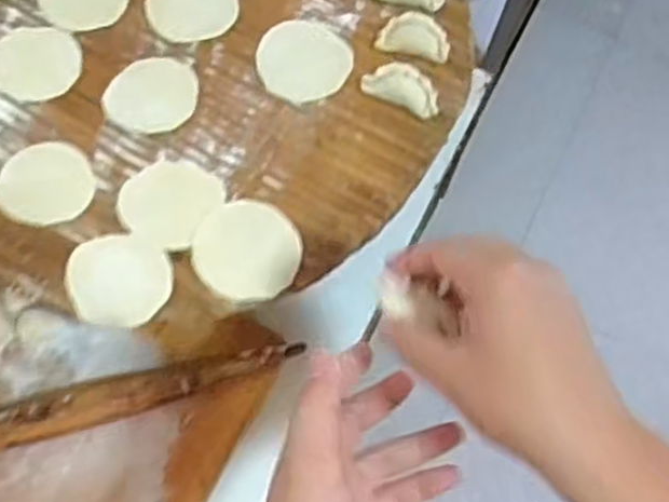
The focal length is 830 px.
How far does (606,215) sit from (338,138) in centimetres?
109.5

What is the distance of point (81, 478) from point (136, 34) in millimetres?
327

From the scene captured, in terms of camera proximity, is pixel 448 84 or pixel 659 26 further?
pixel 659 26

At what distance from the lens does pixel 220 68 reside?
0.614 metres

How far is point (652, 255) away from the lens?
1.543m

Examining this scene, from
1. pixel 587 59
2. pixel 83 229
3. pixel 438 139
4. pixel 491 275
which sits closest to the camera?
pixel 491 275

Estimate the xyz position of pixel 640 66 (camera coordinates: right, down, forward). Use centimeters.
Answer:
(65.8, -39.9, 180.8)

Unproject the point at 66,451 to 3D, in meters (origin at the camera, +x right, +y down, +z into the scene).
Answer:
(-0.191, 0.142, 0.594)

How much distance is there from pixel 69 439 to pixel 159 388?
0.243ft

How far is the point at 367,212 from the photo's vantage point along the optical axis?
57.8 centimetres

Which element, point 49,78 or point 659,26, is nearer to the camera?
point 49,78

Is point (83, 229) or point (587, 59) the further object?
point (587, 59)

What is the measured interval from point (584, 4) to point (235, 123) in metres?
1.307

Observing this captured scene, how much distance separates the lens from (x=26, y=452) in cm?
59.2

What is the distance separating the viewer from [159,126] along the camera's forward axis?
1.930 feet

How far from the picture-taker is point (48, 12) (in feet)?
2.030

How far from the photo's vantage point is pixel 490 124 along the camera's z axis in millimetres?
1596

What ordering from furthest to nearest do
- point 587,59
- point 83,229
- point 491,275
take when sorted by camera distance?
point 587,59
point 83,229
point 491,275

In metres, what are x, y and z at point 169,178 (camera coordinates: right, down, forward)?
(-0.114, -0.050, 0.572)

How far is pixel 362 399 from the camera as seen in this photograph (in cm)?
42.4

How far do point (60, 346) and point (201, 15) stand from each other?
0.273m

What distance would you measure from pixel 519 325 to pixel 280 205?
0.873 ft

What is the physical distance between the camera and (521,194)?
1578 millimetres
